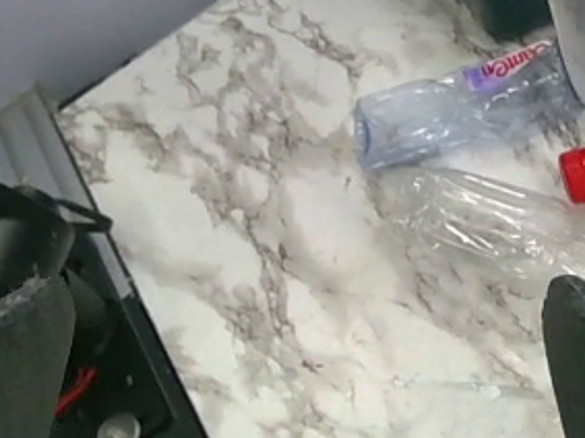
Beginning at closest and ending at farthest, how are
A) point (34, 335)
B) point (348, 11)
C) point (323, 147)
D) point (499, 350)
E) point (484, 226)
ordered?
point (34, 335) → point (499, 350) → point (484, 226) → point (323, 147) → point (348, 11)

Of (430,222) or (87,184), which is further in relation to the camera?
(87,184)

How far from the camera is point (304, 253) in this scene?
0.55 m

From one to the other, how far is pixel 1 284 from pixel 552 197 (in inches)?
13.01

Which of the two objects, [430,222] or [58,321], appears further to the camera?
[430,222]

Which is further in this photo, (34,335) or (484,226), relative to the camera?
(484,226)

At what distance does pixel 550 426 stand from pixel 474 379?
0.164ft

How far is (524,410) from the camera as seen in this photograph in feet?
1.44

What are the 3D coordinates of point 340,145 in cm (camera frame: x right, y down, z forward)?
(3.5, -5.4, 58.8)

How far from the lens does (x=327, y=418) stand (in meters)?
0.48

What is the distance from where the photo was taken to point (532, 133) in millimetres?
526

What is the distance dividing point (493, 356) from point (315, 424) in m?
0.11

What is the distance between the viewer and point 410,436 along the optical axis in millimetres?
454

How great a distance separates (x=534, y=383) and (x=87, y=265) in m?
0.34

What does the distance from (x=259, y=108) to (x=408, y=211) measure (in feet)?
0.56

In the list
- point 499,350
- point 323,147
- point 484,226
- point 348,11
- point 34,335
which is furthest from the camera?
point 348,11

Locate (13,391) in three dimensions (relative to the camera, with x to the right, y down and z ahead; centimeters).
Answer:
(-4.2, 2.6, 12.7)

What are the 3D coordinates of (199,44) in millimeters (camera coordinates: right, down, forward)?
(-81, -154, 714)

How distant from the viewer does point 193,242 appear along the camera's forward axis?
592 mm

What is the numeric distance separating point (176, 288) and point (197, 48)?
23.9 centimetres

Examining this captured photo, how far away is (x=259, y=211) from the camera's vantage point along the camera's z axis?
0.58m

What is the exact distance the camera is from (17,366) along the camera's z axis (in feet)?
0.42

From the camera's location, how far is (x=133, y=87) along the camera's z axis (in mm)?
715
